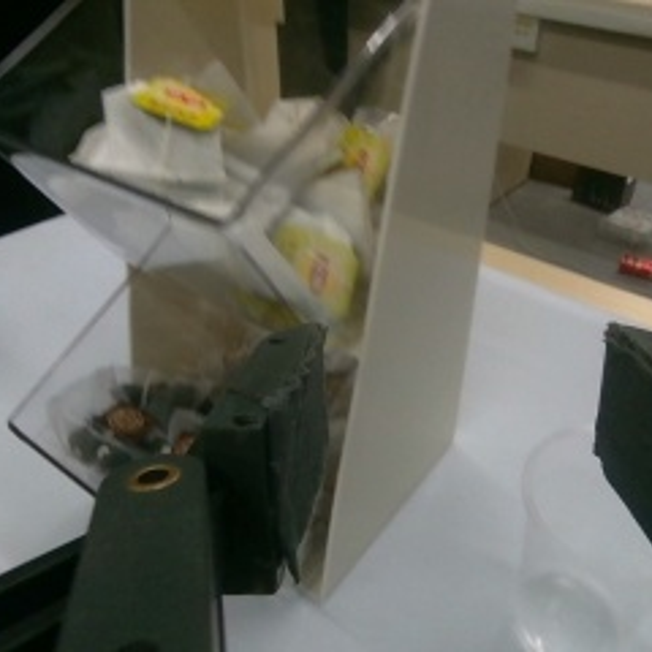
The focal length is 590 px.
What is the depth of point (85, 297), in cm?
45.2
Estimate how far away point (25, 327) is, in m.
0.420
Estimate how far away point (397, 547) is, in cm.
29.6
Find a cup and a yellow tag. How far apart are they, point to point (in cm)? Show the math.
Cup: pixel (590, 571), depth ≈ 19.3 cm
Yellow tag: pixel (172, 101), depth ≈ 20.4 cm
Gap across the image ≈ 21.3 cm
Depth gap = 20.4 - 19.3 = 1.1 cm
Straight-line distance = √(gap across the image² + depth gap²) = √(21.3² + 1.1²) = 21.3 cm
